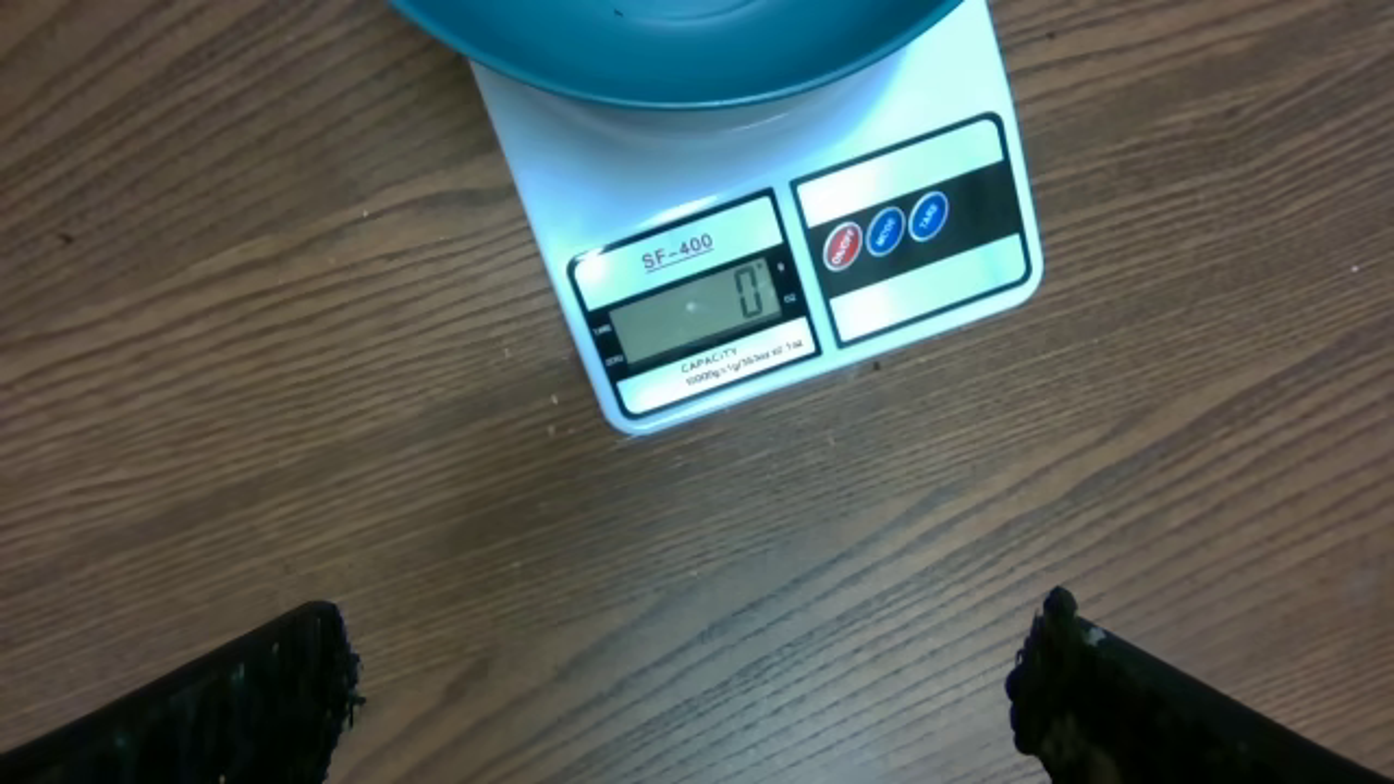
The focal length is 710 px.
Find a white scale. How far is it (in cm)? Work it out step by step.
Location: (780, 236)
Endpoints: (543, 254), (1016, 125)
Size in the image = sqrt((1016 - 543)**2 + (254 - 125)**2) = 490 px
True size ~ 15.1 cm
Distance = focal length * true size / size in the image = 710 * 15.1 / 490 = 21.9 cm
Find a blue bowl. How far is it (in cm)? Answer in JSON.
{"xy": [626, 53], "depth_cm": 19.4}
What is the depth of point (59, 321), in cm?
23.5
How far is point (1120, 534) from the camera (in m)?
0.262
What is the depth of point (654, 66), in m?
0.189
